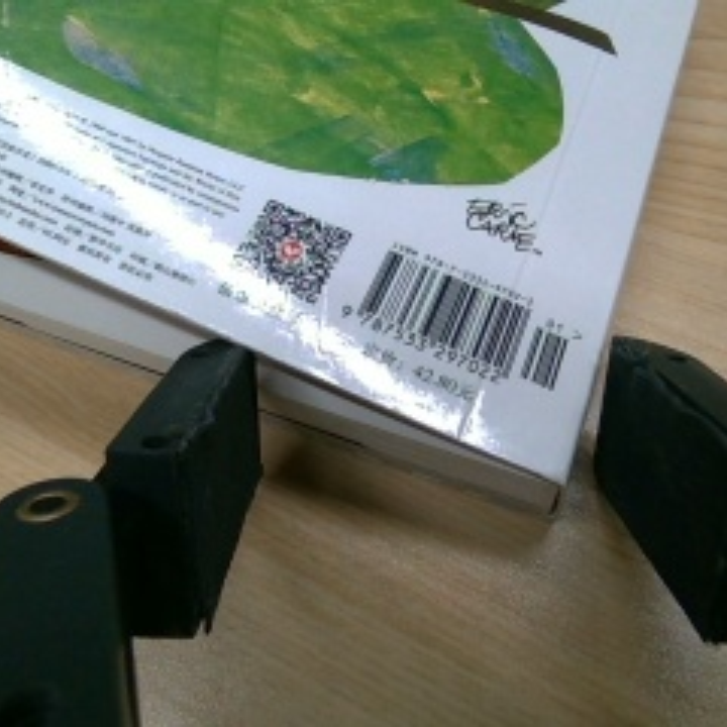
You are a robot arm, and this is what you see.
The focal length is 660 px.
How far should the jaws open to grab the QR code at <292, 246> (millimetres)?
14 mm.

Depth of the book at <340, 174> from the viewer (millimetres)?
110 mm.

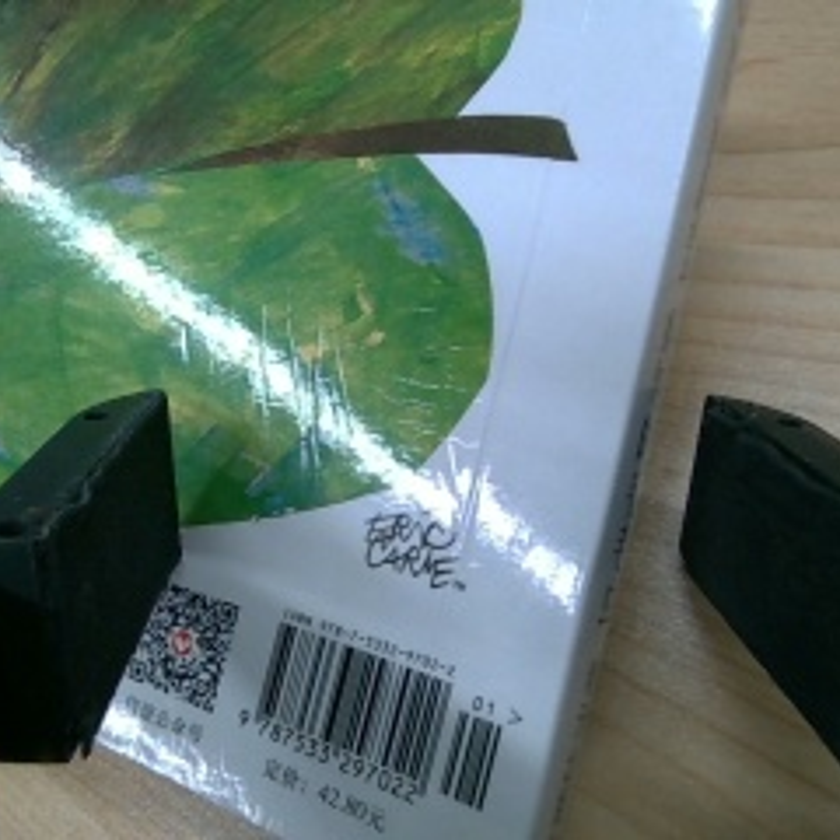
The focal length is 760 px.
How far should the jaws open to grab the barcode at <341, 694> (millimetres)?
11 mm.

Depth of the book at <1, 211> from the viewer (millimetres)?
115 mm.

